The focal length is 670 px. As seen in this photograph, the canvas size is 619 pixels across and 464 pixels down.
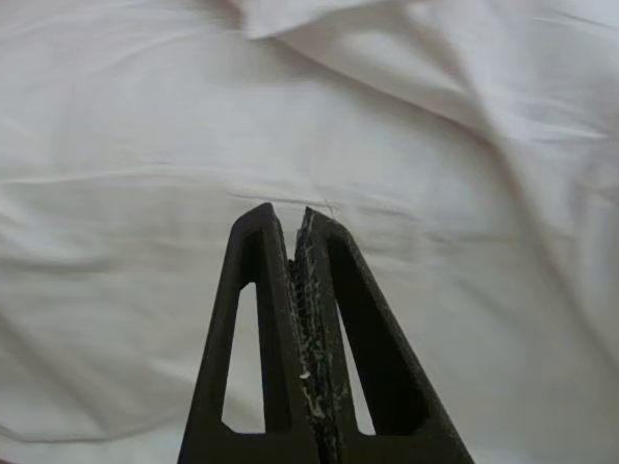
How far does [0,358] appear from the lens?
18.15 inches

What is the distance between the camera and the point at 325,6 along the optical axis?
380 millimetres

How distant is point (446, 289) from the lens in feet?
1.359

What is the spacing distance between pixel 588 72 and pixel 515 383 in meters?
0.202

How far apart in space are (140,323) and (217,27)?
0.228m

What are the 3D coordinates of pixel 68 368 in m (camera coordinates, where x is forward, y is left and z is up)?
(0.437, 0.164, -0.093)

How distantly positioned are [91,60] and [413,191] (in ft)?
0.790

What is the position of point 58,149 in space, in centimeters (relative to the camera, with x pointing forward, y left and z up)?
(41.2, 15.9, 5.2)

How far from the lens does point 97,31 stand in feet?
1.625

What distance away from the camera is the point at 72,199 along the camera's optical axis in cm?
40.5

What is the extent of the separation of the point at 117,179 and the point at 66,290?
0.082 meters

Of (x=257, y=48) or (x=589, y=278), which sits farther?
(x=257, y=48)

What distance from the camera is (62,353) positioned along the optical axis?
0.432 m

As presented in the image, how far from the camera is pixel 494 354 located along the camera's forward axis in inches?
17.15

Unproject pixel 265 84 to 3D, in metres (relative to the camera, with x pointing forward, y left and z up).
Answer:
(0.432, 0.029, 0.093)

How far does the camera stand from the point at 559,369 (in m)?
0.434

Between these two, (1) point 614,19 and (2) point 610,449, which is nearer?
(1) point 614,19

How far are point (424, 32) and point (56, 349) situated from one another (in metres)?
0.301

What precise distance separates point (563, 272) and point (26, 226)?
31.6 centimetres

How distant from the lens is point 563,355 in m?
0.427

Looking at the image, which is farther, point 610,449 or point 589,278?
point 610,449
